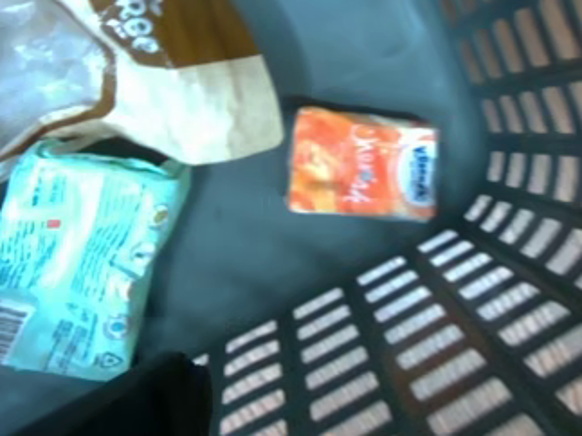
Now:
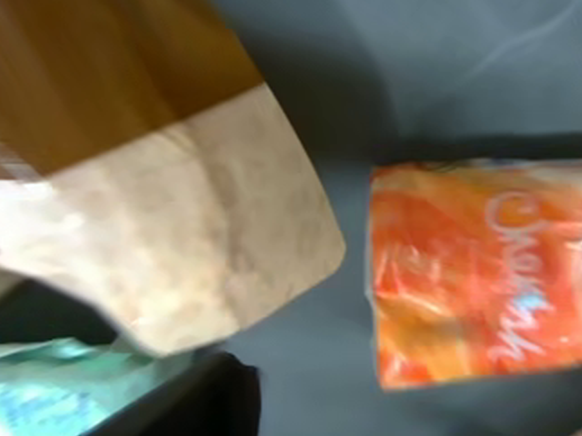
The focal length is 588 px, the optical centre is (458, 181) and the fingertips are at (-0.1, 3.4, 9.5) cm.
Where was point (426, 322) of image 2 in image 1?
[316, 180]
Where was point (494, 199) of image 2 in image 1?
[355, 125]
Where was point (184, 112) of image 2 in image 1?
[229, 57]
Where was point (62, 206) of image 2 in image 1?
[178, 82]
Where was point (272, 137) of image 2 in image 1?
[260, 77]
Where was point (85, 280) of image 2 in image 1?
[172, 121]
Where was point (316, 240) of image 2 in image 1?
[270, 128]
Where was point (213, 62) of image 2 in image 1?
[241, 40]
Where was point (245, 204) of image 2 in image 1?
[245, 101]
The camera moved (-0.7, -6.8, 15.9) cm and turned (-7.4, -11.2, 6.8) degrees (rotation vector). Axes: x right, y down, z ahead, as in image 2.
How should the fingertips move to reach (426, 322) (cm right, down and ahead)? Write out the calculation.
Match in image 1: (316, 180)
Lens distortion: small
With the camera's turn undone = (316, 180) rotated by (7.4, 11.2, -6.8) degrees = (429, 114)
Shift in y = 114 - 322 = -208 px
Pixels from centre = 114 - 181 = -67 px
Depth = (focal length * move down - pixels from centre * move ahead) / shift = (588 * (-6.8) - (-67) * 15.9) / (-208) = (-3998.4 - (-1065.3)) / (-208) = -2933.1 / (-208) = 14.1 cm
Right of the camera = (x - centre x) * depth / focal length = (426 - 458) * 14.1 / 588 = -0.8 cm
Down from the camera = (y - centre y) * depth / focal length = (322 - 181) * 14.1 / 588 = 3.4 cm
From the fingertips = (right, down, depth) - fingertips = (-0.8, 3.4, 14.1) - (-0.1, 3.4, 9.5) = (-0.7, 0.0, 4.6) cm
Would closing now pinch that exact spot? no
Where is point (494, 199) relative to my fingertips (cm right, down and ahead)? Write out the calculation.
Match in image 1: (355, 125)
Lens distortion: small
With the camera's turn undone = (355, 125) rotated by (7.4, 11.2, -6.8) degrees = (460, 54)
Shift in y = 54 - 199 = -145 px
Pixels from centre = 54 - 181 = -127 px
Depth = (focal length * move down - pixels from centre * move ahead) / shift = (588 * (-6.8) - (-127) * 15.9) / (-145) = (-3998.4 - (-2019.3)) / (-145) = -1979.1 / (-145) = 13.6 cm
Right of the camera = (x - centre x) * depth / focal length = (494 - 458) * 13.6 / 588 = 0.8 cm
Down from the camera = (y - centre y) * depth / focal length = (199 - 181) * 13.6 / 588 = 0.4 cm
From the fingertips = (right, down, depth) - fingertips = (0.8, 0.4, 13.6) - (-0.1, 3.4, 9.5) = (0.9, -3.0, 4.1) cm
Would closing now pinch that exact spot? no
